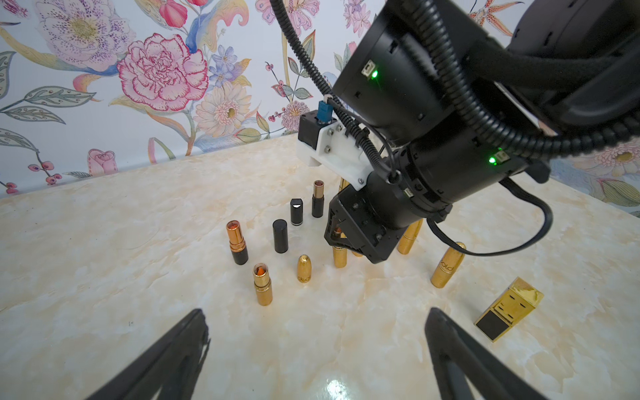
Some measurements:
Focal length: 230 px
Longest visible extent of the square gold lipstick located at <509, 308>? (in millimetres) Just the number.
75

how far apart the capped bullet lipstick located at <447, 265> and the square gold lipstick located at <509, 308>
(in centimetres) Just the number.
6.6

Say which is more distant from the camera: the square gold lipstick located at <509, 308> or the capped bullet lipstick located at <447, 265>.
capped bullet lipstick

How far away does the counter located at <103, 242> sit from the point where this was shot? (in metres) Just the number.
0.332

